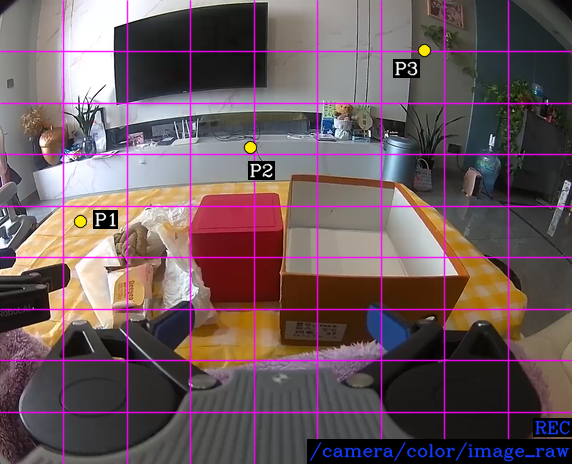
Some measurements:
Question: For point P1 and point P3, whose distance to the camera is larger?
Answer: point P3

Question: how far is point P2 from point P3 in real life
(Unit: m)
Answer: 1.71

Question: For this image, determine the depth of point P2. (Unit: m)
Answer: 1.76

